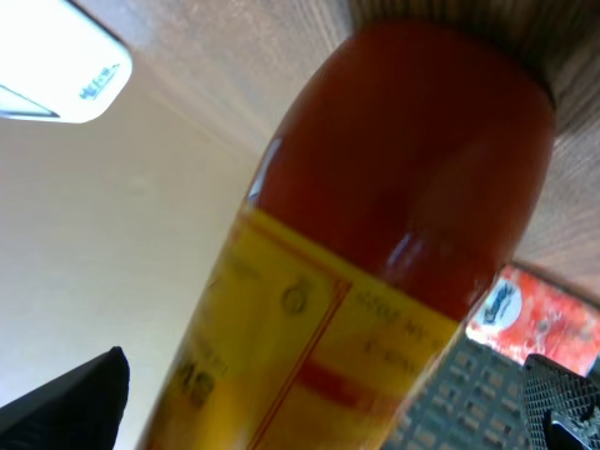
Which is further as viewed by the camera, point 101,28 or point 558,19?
point 101,28

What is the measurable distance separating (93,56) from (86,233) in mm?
326

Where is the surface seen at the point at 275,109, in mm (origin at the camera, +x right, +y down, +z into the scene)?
(-13, -64, 224)

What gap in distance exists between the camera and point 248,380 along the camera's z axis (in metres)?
0.073

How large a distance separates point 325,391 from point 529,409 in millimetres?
51

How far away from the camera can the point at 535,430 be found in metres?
0.085

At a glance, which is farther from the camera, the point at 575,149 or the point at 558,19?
the point at 575,149

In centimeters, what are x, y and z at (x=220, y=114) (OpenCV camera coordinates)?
(-6.7, -9.4, 34.9)

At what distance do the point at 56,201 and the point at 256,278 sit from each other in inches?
19.20

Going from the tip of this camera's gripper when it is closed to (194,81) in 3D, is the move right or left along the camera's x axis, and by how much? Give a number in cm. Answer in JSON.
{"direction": "left", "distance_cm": 7.5}

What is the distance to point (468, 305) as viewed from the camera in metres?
0.074

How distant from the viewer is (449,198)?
2.62 inches

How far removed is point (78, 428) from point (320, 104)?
7.8 cm

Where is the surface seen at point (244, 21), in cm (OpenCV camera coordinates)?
(-1.8, -6.6, 13.3)

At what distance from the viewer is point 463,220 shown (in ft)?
0.221

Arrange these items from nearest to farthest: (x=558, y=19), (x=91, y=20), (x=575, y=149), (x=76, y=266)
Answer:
(x=558, y=19), (x=575, y=149), (x=91, y=20), (x=76, y=266)

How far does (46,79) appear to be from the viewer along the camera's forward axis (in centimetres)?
25.6

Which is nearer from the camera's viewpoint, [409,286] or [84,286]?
[409,286]

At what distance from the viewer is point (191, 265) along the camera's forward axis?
787 mm

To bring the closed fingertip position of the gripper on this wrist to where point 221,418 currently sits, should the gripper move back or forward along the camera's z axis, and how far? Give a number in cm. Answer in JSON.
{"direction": "back", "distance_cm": 2.0}

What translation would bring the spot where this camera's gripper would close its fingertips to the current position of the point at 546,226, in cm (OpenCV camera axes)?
(9.3, -3.4, 6.0)

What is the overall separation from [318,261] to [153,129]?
20.83 inches

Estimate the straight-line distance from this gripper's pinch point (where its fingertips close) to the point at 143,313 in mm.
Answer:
698

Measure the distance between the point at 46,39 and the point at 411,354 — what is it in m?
0.275

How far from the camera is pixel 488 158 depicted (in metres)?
0.066

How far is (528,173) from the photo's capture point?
0.070 m

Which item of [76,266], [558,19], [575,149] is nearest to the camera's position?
[558,19]
